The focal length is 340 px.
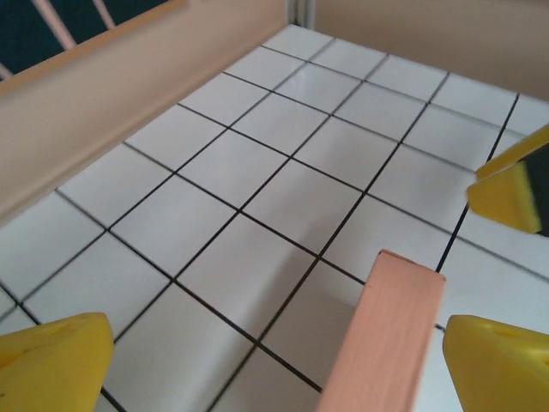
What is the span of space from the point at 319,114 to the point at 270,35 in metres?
0.25

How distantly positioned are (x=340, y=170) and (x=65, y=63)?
0.33 metres

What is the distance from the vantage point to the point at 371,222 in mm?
356

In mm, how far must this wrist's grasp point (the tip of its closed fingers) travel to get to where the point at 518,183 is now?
130

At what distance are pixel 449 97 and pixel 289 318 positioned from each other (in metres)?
0.40

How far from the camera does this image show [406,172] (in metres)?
0.40

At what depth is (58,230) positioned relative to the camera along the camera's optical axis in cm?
35.9

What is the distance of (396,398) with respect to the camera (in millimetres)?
171

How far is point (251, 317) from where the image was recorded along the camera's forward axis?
298 mm

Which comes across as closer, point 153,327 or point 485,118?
point 153,327

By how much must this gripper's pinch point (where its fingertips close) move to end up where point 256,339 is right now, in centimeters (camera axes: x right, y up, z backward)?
(-1.6, -7.7, -19.3)

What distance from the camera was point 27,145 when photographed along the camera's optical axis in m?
0.38

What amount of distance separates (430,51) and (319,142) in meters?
0.30

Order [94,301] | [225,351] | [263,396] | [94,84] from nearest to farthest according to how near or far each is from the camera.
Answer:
[263,396] < [225,351] < [94,301] < [94,84]

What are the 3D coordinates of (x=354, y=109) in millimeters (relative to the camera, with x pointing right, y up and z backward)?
(114, 138, -473)

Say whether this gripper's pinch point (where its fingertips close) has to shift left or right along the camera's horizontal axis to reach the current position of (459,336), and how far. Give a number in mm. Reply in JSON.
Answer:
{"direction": "right", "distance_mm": 47}

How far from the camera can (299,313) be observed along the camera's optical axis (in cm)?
29.9

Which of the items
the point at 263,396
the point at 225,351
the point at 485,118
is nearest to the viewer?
the point at 263,396

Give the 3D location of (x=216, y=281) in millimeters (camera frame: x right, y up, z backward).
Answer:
(-53, -70, -319)

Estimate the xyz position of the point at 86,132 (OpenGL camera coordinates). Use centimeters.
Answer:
(-23.5, 9.5, -42.5)

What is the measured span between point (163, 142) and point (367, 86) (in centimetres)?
30.7

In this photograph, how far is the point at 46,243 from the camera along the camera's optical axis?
1.147 ft

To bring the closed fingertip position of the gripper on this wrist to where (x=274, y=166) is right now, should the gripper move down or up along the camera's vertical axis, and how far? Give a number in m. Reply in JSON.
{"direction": "up", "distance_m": 0.084}

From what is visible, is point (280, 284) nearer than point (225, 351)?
No

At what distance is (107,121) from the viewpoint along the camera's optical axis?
441mm

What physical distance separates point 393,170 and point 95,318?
1.222 ft

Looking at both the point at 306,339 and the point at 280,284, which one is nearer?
the point at 306,339
